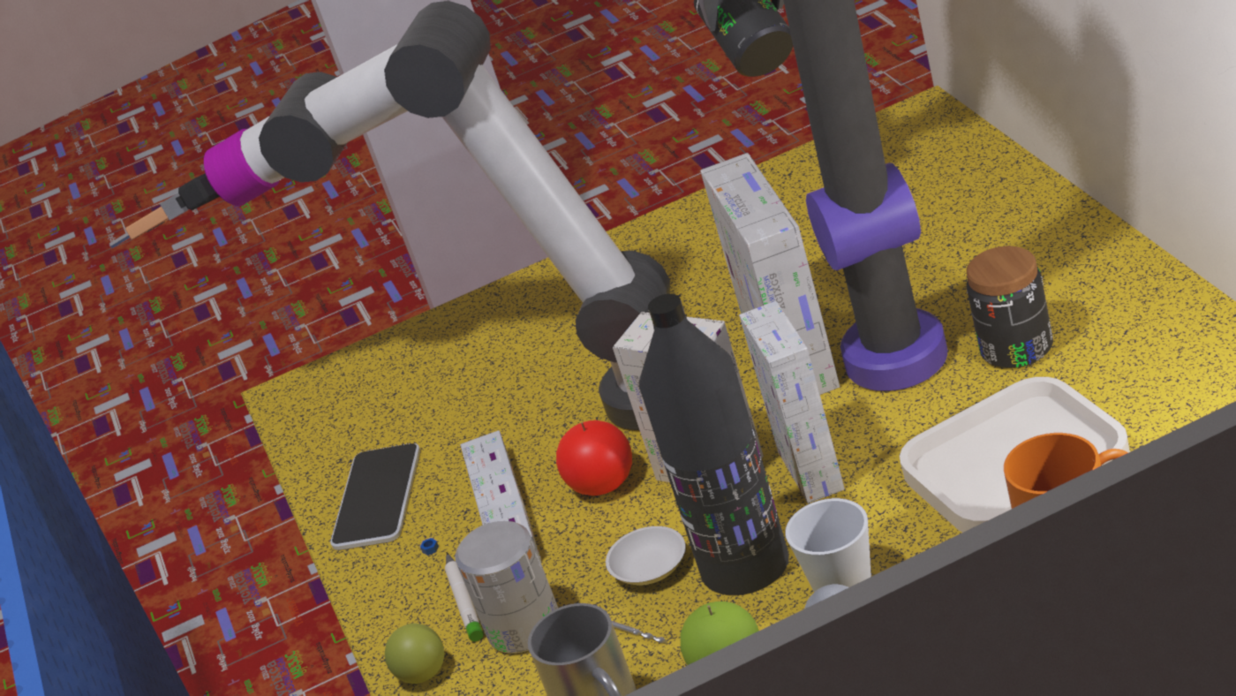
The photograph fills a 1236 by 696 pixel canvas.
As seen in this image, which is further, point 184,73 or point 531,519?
point 184,73

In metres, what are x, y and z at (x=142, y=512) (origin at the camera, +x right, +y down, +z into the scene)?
(-0.803, 0.278, 3.486)

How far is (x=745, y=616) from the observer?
1.84 meters

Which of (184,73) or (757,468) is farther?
(184,73)

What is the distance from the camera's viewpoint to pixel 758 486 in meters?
1.91

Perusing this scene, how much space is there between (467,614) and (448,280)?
1587 mm

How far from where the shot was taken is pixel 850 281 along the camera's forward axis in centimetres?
210.9

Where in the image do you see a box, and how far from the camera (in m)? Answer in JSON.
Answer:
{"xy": [792, 401], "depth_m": 1.968}

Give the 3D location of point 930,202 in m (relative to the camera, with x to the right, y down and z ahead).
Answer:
(0.367, -0.170, 2.420)

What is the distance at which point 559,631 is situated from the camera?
1848 millimetres

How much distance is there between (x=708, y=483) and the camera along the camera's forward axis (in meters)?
1.88

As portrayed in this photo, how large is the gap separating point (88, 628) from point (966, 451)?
2.871 feet

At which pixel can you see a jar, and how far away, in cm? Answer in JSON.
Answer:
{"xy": [1008, 307], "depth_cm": 207.3}

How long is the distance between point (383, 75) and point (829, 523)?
62.4cm

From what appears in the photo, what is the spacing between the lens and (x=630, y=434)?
2207mm

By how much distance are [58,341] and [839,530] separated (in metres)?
2.50

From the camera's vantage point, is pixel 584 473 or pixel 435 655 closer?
pixel 435 655

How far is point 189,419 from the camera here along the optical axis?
3.69 m

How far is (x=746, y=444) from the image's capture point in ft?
6.16
